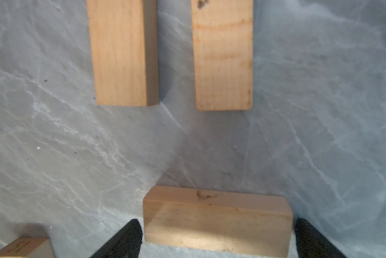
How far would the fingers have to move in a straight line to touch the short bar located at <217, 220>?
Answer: 0.5 inches.
